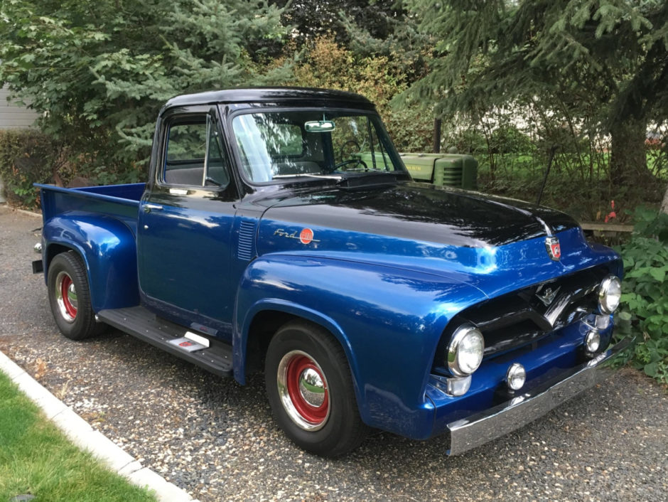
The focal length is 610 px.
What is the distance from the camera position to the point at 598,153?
7906mm

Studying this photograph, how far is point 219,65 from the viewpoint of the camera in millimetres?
8578

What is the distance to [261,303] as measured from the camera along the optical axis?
3.29 metres

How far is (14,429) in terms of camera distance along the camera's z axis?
11.8 feet

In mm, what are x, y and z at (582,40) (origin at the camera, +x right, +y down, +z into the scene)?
(1991, -1689, 4922)

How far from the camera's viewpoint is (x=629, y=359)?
4.45 metres

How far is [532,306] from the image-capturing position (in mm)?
3158

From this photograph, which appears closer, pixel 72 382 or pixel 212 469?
pixel 212 469

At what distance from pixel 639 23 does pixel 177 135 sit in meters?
3.30

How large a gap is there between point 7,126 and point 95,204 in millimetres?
11007

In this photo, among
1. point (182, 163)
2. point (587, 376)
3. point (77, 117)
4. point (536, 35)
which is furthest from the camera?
point (77, 117)

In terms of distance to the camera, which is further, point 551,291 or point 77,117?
point 77,117

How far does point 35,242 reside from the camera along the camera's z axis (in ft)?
31.9

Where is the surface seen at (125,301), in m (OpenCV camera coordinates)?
(-1.64, 0.39, 4.82)

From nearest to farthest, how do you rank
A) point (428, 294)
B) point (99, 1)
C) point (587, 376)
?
point (428, 294) < point (587, 376) < point (99, 1)

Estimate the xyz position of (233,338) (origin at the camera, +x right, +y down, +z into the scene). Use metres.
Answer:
(-0.58, 0.50, 3.52)

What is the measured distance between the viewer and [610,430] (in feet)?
11.8

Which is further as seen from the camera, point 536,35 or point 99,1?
point 99,1

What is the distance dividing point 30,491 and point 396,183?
282cm

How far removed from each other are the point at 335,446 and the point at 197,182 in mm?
2205

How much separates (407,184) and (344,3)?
43.5ft

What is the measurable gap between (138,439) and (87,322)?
1798 mm

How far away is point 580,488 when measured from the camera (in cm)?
304
